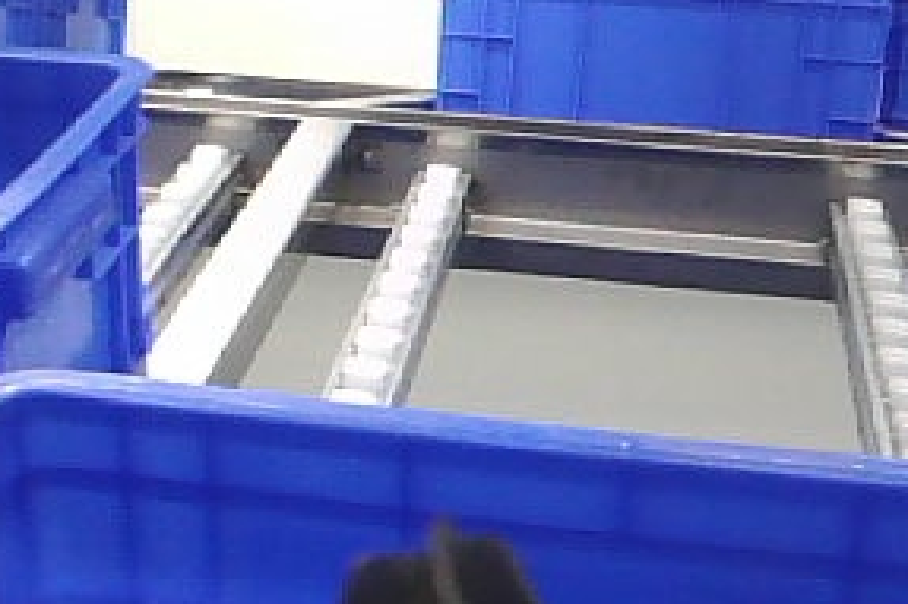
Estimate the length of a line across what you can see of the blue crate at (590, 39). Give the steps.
True size ≈ 40.0 cm
Edges: (441, 30), (883, 58)
Apparent size = √((883 - 441)² + (58 - 30)²) = 443 px
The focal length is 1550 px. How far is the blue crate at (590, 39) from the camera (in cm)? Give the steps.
Depth = focal length × true size / apparent size = 1550 × 40.0 / 443 = 140.0 cm
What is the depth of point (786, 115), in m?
1.423
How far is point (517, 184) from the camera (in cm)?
111.9
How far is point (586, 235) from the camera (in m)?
1.107
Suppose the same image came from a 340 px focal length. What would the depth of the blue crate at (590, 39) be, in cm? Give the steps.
Depth = focal length × true size / apparent size = 340 × 40.0 / 443 = 30.7 cm
